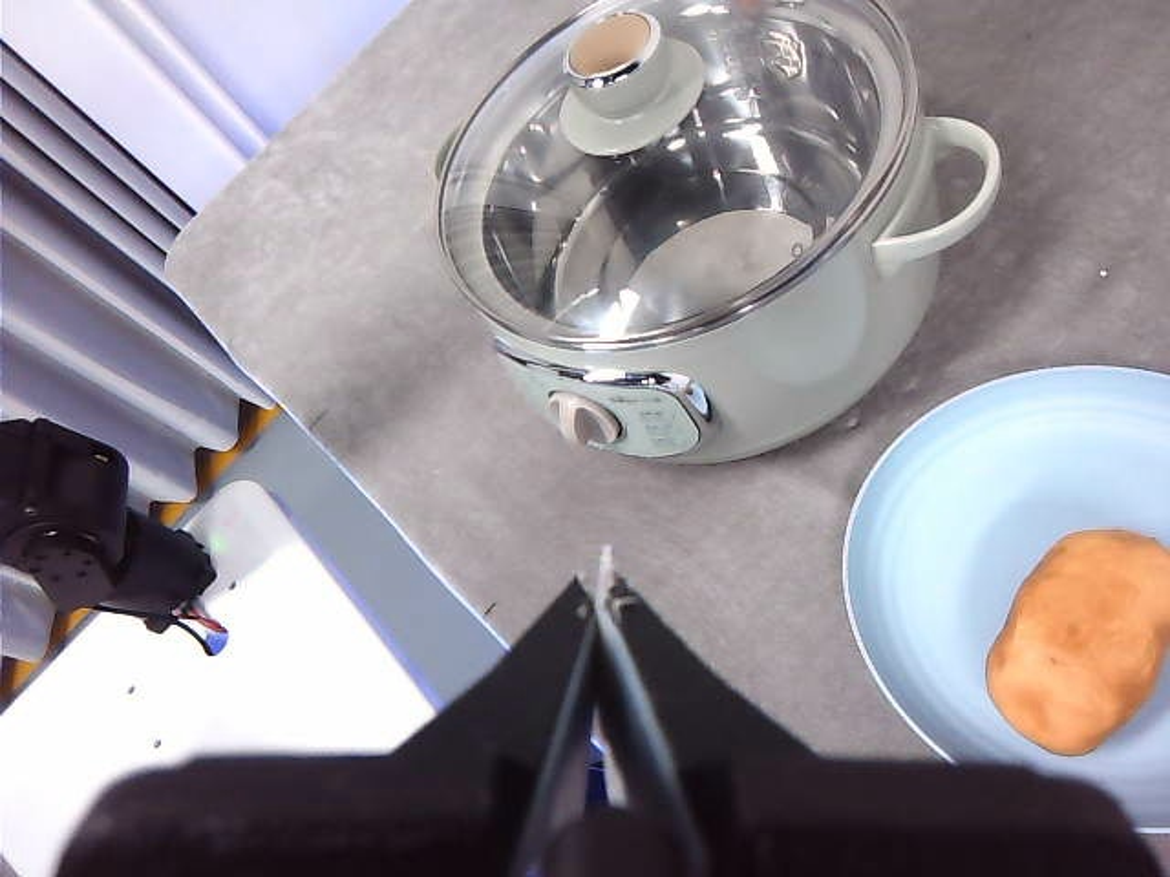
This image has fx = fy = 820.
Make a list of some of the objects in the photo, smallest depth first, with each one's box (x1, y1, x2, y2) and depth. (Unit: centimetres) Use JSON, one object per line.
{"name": "brown bread roll", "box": [987, 530, 1170, 755], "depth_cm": 30.9}
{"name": "blue plate", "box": [845, 367, 1170, 831], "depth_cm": 39.4}
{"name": "glass lid", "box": [439, 0, 918, 347], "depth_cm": 51.4}
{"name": "electric cooking pot", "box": [437, 0, 1000, 462], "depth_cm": 53.8}

